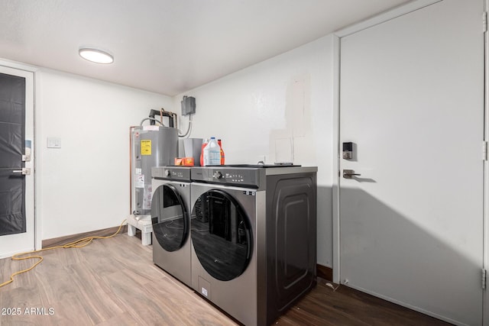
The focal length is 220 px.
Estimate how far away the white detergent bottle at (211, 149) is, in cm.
185.3
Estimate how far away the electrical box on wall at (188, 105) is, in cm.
324.2
